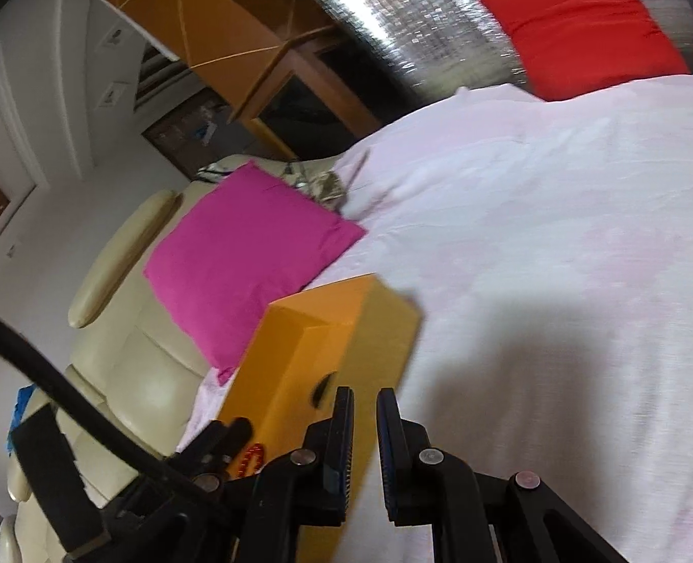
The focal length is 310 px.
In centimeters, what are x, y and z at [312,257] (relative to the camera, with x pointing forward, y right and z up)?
(55.1, -6.0, 4.2)

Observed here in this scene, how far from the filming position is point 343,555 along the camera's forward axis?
0.163 m

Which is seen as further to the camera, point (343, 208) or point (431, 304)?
point (343, 208)

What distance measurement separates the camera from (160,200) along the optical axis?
2.716 ft

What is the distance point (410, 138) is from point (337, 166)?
7.71 inches

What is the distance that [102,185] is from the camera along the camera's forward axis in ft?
10.328

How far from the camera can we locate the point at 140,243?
773 mm

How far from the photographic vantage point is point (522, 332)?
19.6cm

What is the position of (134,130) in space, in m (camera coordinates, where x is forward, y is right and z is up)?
(3.370, -3.029, 2.257)

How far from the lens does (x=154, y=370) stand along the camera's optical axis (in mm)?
606

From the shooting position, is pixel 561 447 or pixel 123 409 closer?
pixel 561 447

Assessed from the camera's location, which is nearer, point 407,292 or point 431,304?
point 431,304

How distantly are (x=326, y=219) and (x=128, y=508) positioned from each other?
53.6 centimetres

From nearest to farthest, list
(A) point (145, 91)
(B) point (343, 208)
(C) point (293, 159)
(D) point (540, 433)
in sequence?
(D) point (540, 433)
(B) point (343, 208)
(C) point (293, 159)
(A) point (145, 91)

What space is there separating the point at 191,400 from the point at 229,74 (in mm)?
1012

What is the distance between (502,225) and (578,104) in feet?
1.007

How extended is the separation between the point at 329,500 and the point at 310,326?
0.349 meters

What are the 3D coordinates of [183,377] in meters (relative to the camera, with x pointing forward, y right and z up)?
(0.605, -0.364, -0.203)

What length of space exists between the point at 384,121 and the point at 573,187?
756 mm

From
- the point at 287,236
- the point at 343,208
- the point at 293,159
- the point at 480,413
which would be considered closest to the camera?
the point at 480,413

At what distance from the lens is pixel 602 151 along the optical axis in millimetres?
240

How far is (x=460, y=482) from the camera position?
6.0cm

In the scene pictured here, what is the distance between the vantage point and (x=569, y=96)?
16.80 inches
